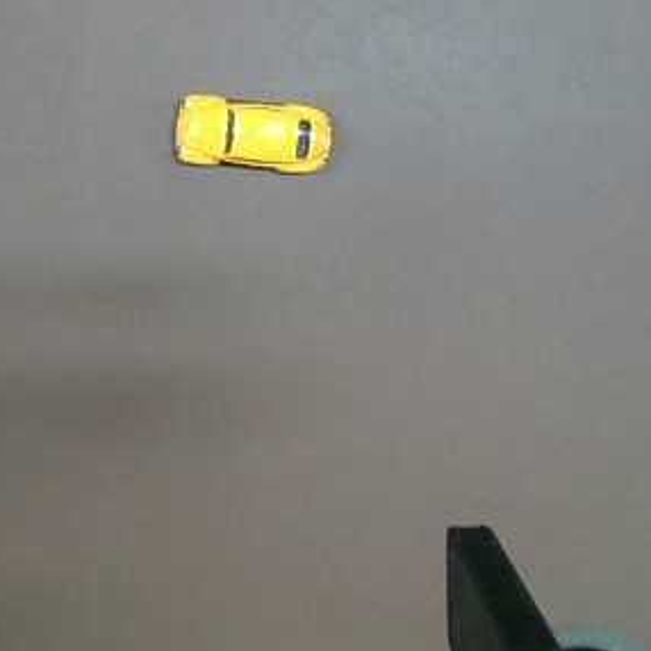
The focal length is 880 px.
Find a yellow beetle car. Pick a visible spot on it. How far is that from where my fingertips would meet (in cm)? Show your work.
Where the fingertips would meet: pixel (191, 542), depth ≈ 16.4 cm
Yellow beetle car: pixel (221, 133), depth ≈ 58.4 cm
Ahead = object depth − fingertip depth = 58.4 − 16.4 = 42.0 cm
Right of the fingertips ≈ -0.7 cm
Down from the fingertips ≈ -11.9 cm
Distance = √(ahead² + right² + down²) = √(42.0² + (-0.7)² + (-11.9)²) = 43.7 cm
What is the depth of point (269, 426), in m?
0.63
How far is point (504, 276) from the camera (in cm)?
61.7
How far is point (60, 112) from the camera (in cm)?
60.7
